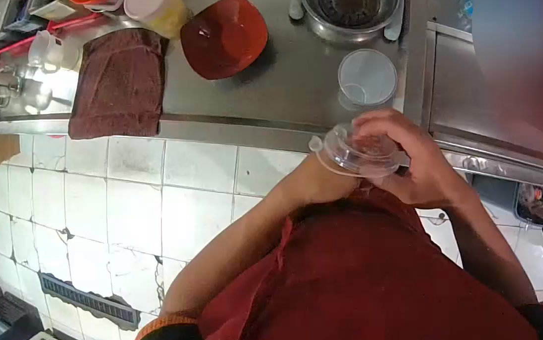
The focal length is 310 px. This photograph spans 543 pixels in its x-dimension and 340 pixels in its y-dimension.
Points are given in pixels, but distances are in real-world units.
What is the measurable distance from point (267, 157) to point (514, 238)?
1.463m

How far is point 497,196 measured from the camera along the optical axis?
4.253ft

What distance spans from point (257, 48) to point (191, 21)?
0.167 m

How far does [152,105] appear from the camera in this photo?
65.3cm

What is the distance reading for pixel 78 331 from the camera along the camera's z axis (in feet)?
5.471

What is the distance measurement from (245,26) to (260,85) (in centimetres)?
13.6

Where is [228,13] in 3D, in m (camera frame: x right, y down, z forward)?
(-0.096, -0.322, 0.570)

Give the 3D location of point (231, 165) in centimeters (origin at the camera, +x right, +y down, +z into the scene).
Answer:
(-19.7, -2.5, 149.7)

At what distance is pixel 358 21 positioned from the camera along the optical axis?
1.914 ft

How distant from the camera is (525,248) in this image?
1.280 meters

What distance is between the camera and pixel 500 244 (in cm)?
30.5

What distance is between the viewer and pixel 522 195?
90.5 cm

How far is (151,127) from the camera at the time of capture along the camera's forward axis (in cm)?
64.1

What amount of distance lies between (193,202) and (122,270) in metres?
0.653

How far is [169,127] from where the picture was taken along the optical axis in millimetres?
640

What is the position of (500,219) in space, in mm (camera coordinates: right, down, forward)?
(1254, 251, 1331)

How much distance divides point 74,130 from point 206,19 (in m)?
0.436
